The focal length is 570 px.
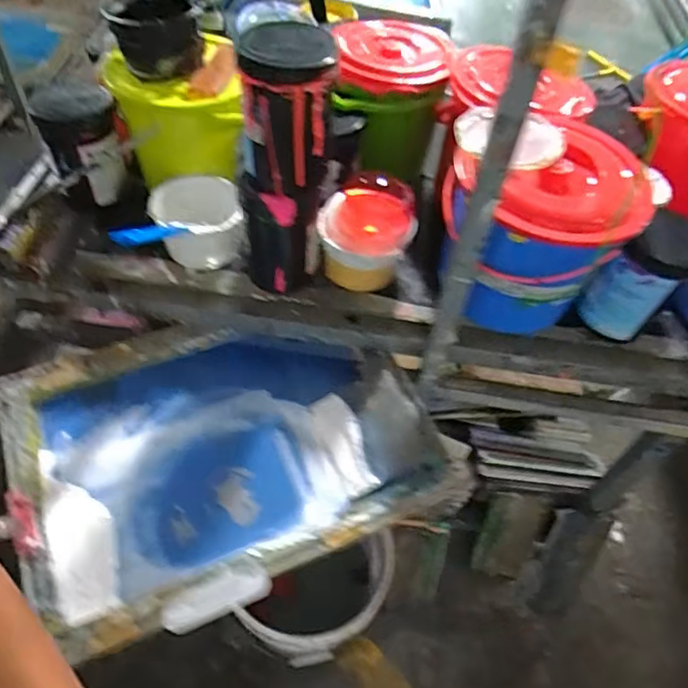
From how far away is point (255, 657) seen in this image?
1190 millimetres

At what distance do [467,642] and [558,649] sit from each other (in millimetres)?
194

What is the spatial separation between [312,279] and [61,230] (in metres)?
0.375

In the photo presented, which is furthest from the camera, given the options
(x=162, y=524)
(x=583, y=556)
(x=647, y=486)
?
(x=647, y=486)

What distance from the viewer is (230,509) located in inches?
29.84

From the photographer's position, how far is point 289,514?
75.4 cm

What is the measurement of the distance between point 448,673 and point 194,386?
0.904 meters

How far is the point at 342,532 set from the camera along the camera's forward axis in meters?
0.724

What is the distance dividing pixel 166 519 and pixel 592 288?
0.625 metres

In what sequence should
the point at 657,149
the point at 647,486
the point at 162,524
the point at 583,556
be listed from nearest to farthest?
the point at 162,524
the point at 657,149
the point at 583,556
the point at 647,486

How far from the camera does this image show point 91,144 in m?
0.764

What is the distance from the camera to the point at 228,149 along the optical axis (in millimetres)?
838

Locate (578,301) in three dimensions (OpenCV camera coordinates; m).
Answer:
(0.308, -0.056, 0.753)

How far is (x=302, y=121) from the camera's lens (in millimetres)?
629

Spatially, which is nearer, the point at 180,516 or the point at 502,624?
the point at 180,516

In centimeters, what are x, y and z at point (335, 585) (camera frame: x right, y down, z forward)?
(-1.8, 50.5, 119.6)

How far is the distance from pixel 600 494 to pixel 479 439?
0.292 m

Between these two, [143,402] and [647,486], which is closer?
[143,402]

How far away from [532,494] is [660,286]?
2.163 feet

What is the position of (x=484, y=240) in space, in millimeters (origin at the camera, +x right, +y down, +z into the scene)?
(156, -114, 635)

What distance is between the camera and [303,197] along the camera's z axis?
0.718 metres

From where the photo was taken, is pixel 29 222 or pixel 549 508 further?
pixel 549 508

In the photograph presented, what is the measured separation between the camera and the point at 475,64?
0.814 meters
